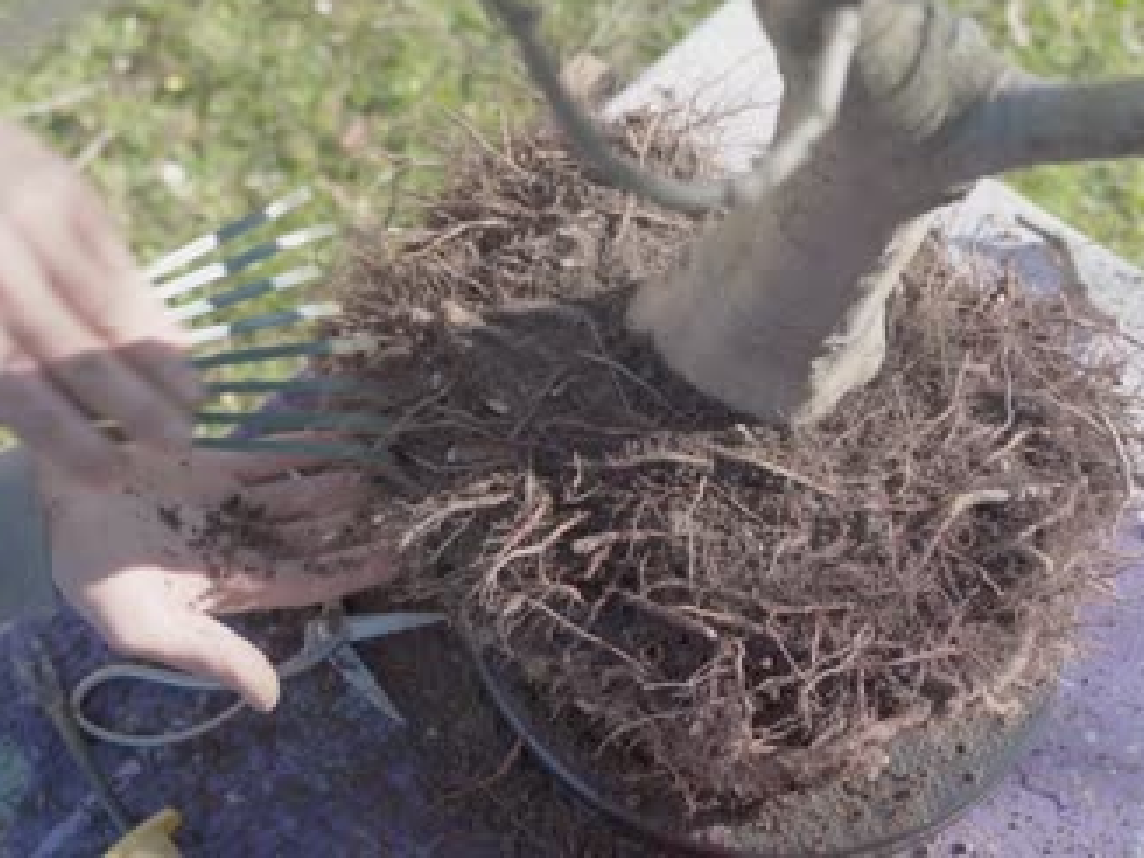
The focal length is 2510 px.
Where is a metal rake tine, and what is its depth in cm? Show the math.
Pixel: (299, 421)
Opposite edges: (197, 418), (390, 425)
Size in pixels = √((390 - 197)² + (425 - 418)²) = 193 px
Physical size ≈ 7.6 cm
Distance from the camera = focal length · physical size / size in pixels = 2510 · 7.6 / 193 = 98.8 cm
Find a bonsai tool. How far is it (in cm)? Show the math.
Pixel: (306, 660)
Opposite edges: (75, 719), (442, 621)
Size in pixels = √((442 - 75)² + (719 - 621)²) = 380 px
Physical size ≈ 16.4 cm
Distance from the camera = focal length · physical size / size in pixels = 2510 · 16.4 / 380 = 108.3 cm
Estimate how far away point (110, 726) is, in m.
1.09
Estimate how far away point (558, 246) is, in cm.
101.5
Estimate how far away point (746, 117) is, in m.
1.25
